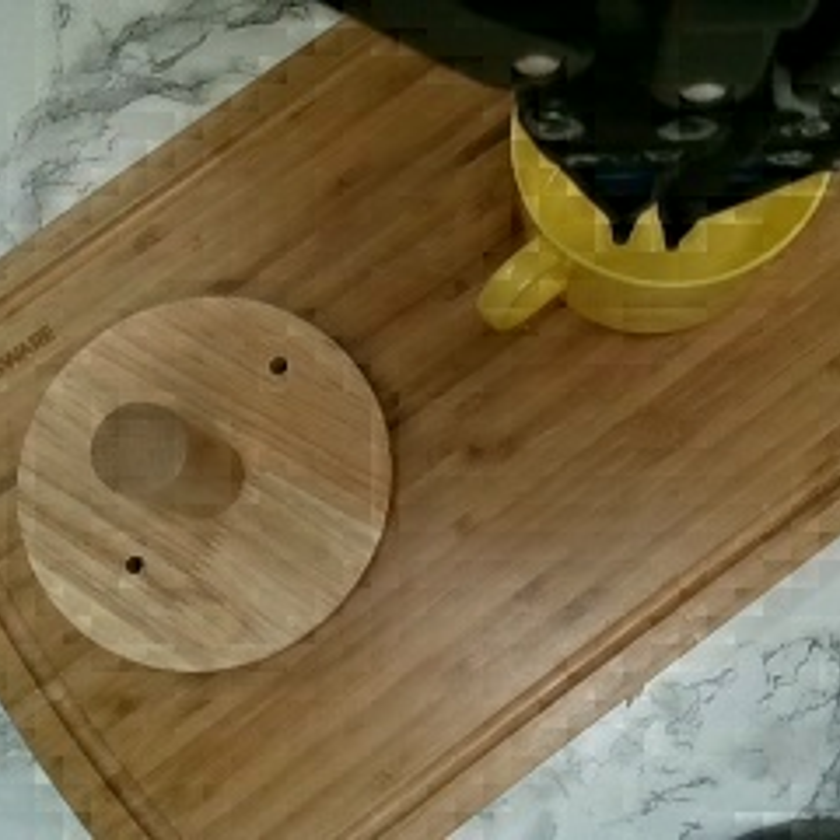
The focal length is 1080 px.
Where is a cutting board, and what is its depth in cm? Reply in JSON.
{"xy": [575, 526], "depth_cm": 42.3}
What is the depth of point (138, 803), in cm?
41.2
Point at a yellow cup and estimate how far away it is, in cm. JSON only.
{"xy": [652, 292], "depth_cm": 37.1}
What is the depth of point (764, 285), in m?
0.44
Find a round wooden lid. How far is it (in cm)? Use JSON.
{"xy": [208, 481], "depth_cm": 37.1}
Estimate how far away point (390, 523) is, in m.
0.42
